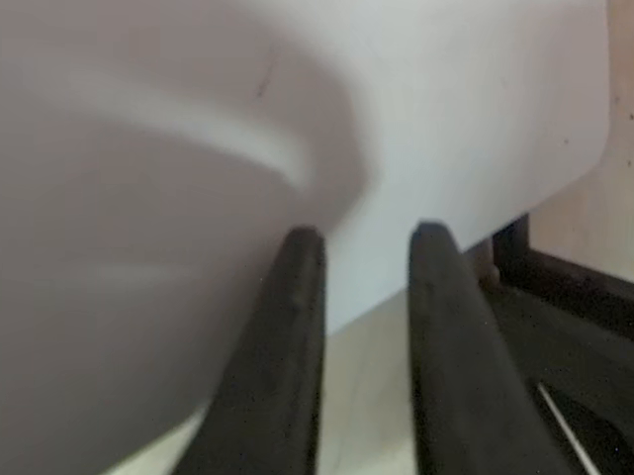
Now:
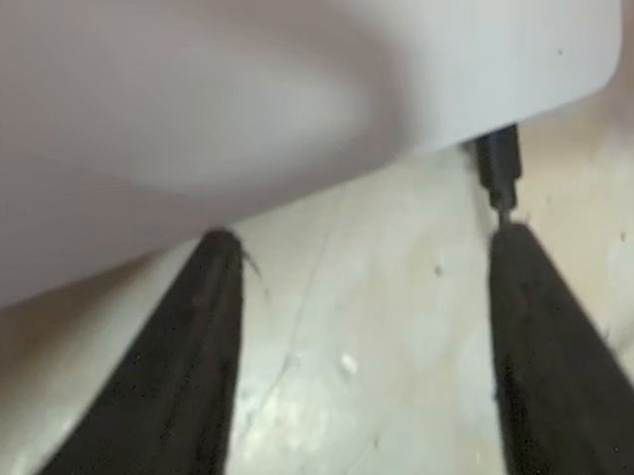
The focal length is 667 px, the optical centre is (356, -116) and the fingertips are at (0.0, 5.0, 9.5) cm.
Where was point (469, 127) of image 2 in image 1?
[500, 218]
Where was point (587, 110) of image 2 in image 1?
[576, 183]
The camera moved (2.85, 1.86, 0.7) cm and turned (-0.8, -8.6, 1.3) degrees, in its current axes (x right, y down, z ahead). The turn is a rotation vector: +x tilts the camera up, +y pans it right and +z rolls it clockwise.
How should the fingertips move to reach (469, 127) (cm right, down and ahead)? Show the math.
In image 1: (500, 218)
Lens distortion: small
Without the rotation = (500, 218) rotated by (0.8, 8.6, -1.3) degrees = (616, 217)
Disparity in x = 616 - 469 = 147 px
Pixels from centre = 616 - 356 = 260 px
Depth = (focal length × move right - pixels from centre × move ahead) / disparity = (667 × 2.85 - 260 × 0.7) / 147 = (1900.95 - 182) / 147 = 1718.95 / 147 = 11.7 cm
Right of the camera ≈ 2.0 cm
Down from the camera ≈ 4.0 cm
Offset = (right, down, depth) - fingertips = (2.0, 4.0, 11.7) - (0.0, 5.0, 9.5) = (2.0, -1.0, 2.2) cm
Between the fingers? no
